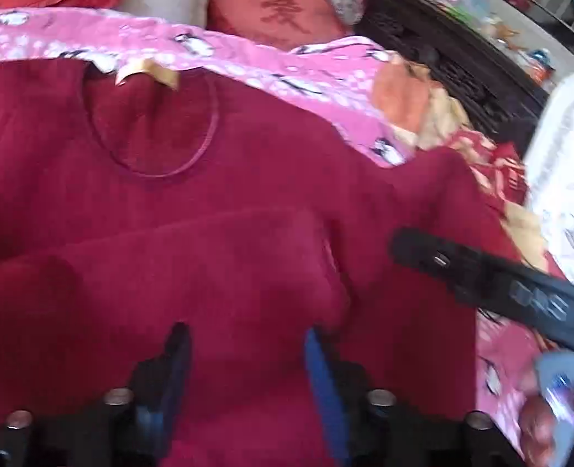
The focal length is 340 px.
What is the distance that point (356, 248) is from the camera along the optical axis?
227 millimetres

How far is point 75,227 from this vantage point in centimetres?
15.3

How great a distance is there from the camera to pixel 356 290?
213 millimetres

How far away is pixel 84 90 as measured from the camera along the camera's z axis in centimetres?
16.9

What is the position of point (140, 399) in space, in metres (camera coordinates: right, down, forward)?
(-0.035, 0.040, 0.070)

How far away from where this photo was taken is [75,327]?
12.9 cm

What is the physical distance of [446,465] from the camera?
62 millimetres

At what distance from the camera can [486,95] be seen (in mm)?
870

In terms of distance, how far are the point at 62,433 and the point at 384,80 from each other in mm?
548

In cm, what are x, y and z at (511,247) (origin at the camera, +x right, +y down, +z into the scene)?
(31.2, 1.4, 39.6)

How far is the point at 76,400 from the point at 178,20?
67.3 centimetres

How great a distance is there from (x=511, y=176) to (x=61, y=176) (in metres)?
0.609

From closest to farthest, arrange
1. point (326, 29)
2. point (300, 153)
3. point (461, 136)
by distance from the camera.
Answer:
point (300, 153) < point (461, 136) < point (326, 29)

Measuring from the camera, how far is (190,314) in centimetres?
15.7

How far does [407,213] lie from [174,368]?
22.3 centimetres

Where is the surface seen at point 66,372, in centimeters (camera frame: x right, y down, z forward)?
(-9.6, 6.1, 11.8)

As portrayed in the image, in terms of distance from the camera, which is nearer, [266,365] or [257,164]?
[266,365]

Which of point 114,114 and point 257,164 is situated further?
point 257,164

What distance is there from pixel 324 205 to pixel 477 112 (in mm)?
973

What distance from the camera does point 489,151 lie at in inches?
20.72

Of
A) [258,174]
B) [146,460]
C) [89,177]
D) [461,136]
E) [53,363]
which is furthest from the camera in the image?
[461,136]

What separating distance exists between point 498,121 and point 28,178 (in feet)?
3.689

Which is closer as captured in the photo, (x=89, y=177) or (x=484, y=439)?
(x=484, y=439)
